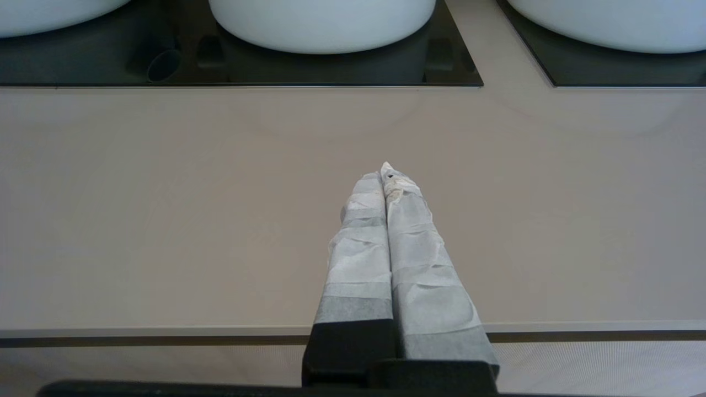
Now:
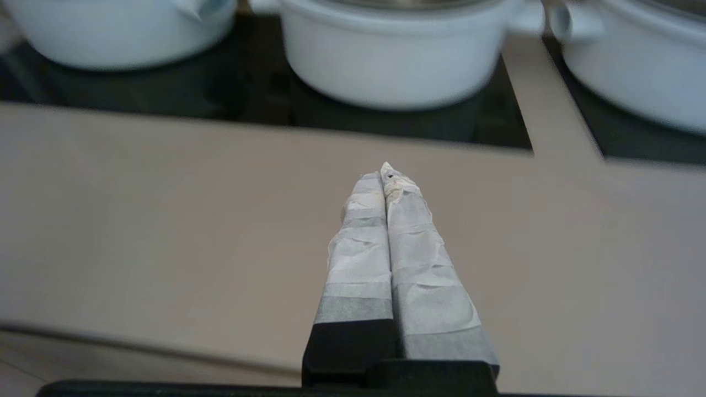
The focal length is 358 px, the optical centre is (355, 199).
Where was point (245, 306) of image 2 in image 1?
[190, 274]
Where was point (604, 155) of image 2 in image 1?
[554, 85]
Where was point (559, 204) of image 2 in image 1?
[514, 132]
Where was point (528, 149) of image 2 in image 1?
[479, 85]
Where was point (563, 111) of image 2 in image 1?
[509, 44]
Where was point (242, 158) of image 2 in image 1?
[172, 120]
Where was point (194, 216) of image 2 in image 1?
[122, 187]
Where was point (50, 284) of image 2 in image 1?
out of view
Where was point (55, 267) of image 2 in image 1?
out of view
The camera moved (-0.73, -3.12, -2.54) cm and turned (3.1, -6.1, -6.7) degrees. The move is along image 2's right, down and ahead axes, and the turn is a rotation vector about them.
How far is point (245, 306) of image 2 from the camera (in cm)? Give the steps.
Same point in image 1: (190, 274)
Lens distortion: small
With the camera's turn undone = (190, 274) rotated by (-3.1, 6.1, 6.7) degrees = (224, 274)
Shift in y = 274 - 306 = -32 px
Pixels from centre = 274 - 199 = 75 px
Depth = (focal length × move down - pixels from centre × move ahead) / shift = (358 × (-3.12) - 75 × (-2.54)) / (-32) = (-1116.96 - (-190.5)) / (-32) = -926.46 / (-32) = 29.0 cm
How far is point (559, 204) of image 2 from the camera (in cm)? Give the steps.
Same point in image 1: (514, 132)
Lens distortion: small
With the camera's turn undone = (514, 132) rotated by (-3.1, 6.1, 6.7) degrees = (567, 171)
Shift in y = 171 - 204 = -33 px
Pixels from centre = 171 - 199 = -28 px
Depth = (focal length × move down - pixels from centre × move ahead) / shift = (358 × (-3.12) - (-28) × (-2.54)) / (-33) = (-1116.96 - 71.12) / (-33) = -1188.08 / (-33) = 36.0 cm
